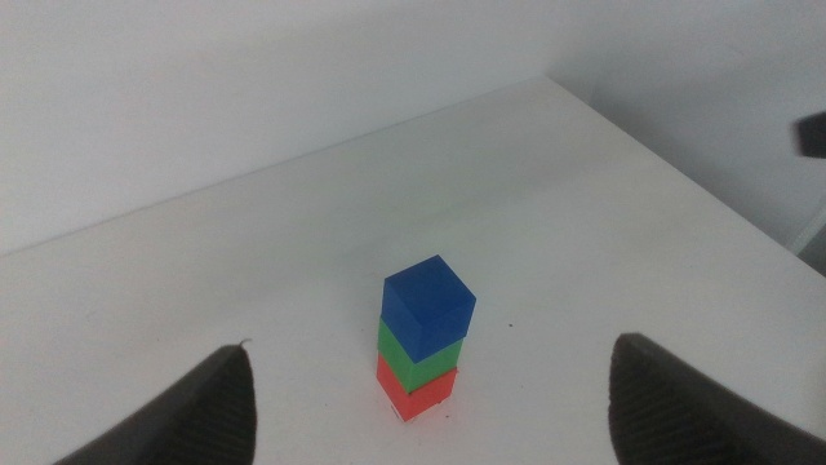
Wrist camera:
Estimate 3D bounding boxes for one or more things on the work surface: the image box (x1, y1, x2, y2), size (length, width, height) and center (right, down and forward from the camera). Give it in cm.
1. red cube: [377, 354, 458, 421], [6.7, 3.6, 4.1], [-0.1, 13.9, 50.3] cm

